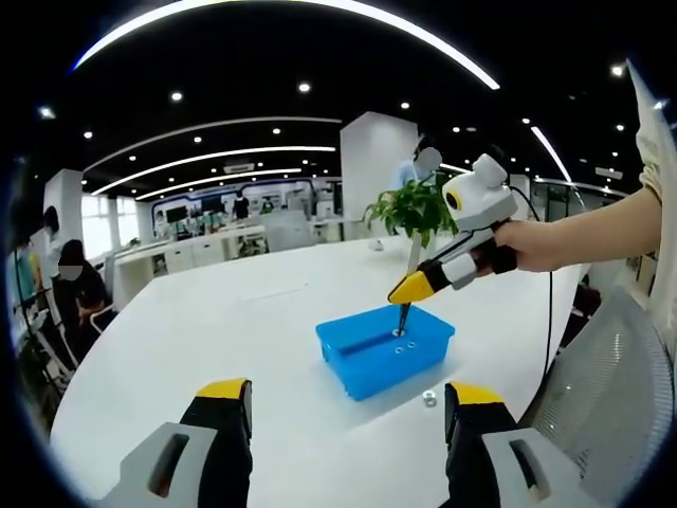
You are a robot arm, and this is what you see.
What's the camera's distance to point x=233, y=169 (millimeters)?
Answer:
The depth is 4399 mm.
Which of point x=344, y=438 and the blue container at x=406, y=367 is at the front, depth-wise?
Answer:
Point x=344, y=438.
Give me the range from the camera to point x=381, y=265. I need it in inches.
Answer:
About 31.9 in.
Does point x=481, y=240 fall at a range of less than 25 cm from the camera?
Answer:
Yes.
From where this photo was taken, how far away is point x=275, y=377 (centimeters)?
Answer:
About 28.4 cm from the camera.
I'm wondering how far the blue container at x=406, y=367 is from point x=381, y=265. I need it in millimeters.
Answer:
They're about 573 mm apart.
